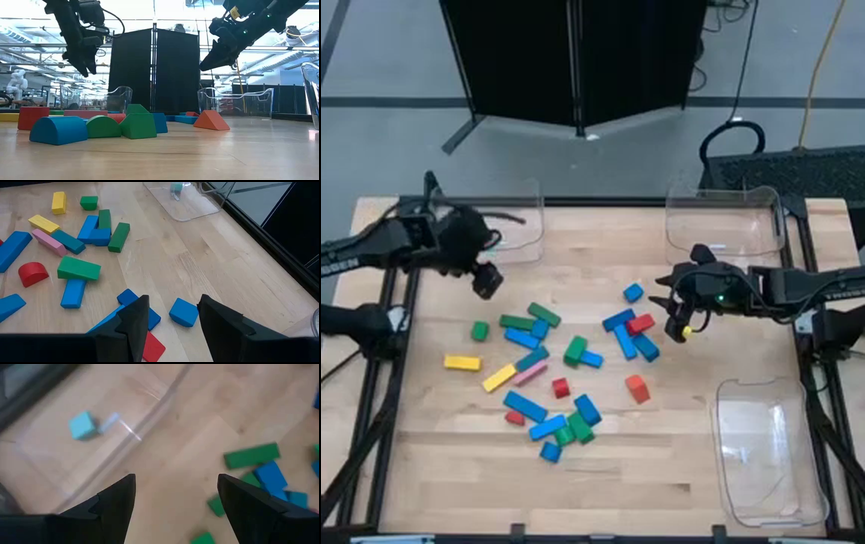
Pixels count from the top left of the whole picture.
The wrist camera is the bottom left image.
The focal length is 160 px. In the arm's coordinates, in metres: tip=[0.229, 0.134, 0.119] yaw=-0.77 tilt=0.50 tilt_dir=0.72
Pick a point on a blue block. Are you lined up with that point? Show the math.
Blue block: pixel (271, 474)
Where the gripper would land: (164, 482)
Offset right in the picture ~ 0.145 m
Offset up in the picture ~ 0.010 m
Picture right, in the arm's axes = (cos(yaw), sin(yaw)) = (cos(-0.77), sin(-0.77)) = (0.718, -0.696)
Picture up, in the arm's axes = (-sin(yaw), cos(yaw)) = (0.696, 0.718)
Move = offset right * picture right + offset up * picture up = 0.145 * (0.718, -0.696) + 0.010 * (0.696, 0.718) = (0.111, -0.094) m
Target = tip + move = (0.229, 0.134) + (0.111, -0.094) = (0.340, 0.040) m
Distance to move = sqrt(0.111**2 + (-0.094)**2) = 0.145 m
Lined up (within 0.02 m)? 0.145 >= 0.02, so no
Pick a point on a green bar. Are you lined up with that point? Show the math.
Green bar: pixel (250, 455)
Where the gripper would land: (164, 482)
Offset right in the picture ~ 0.122 m
Offset up in the picture ~ 0.038 m
Picture right, in the arm's axes = (cos(yaw), sin(yaw)) = (cos(-0.77), sin(-0.77)) = (0.718, -0.696)
Picture up, in the arm's axes = (-sin(yaw), cos(yaw)) = (0.696, 0.718)
Move = offset right * picture right + offset up * picture up = 0.122 * (0.718, -0.696) + 0.038 * (0.696, 0.718) = (0.114, -0.058) m
Target = tip + move = (0.229, 0.134) + (0.114, -0.058) = (0.343, 0.076) m
Distance to move = sqrt(0.114**2 + (-0.058)**2) = 0.128 m
Lined up (within 0.02 m)? 0.128 >= 0.02, so no
